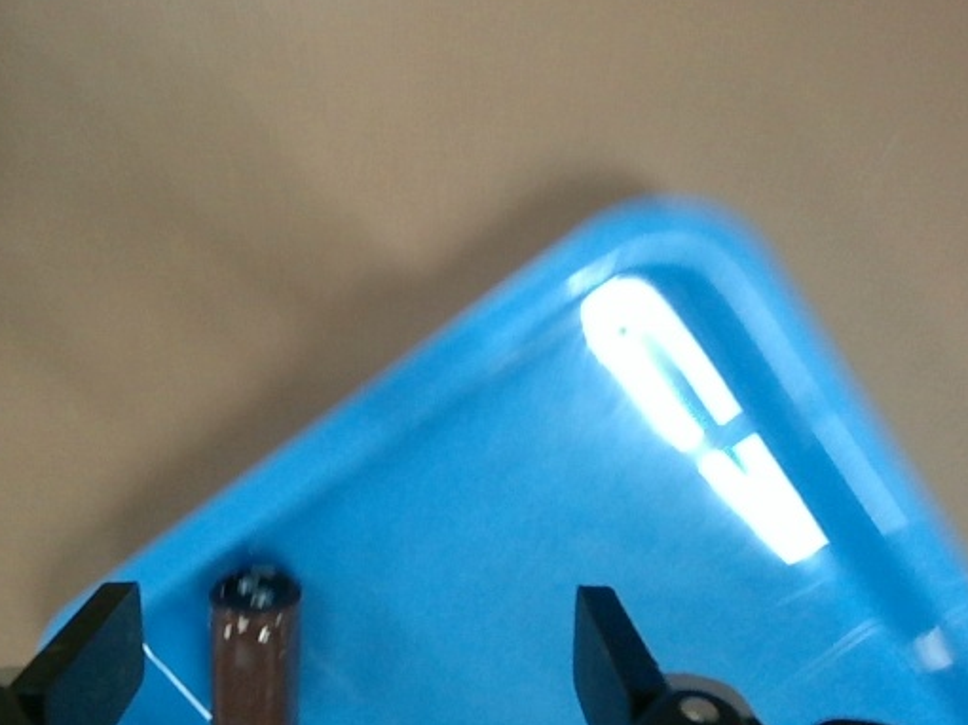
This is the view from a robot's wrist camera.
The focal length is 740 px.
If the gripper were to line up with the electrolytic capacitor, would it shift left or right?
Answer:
left
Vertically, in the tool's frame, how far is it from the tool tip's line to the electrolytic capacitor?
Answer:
down: 0.042 m
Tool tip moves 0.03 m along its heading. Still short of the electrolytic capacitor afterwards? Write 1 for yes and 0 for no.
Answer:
1
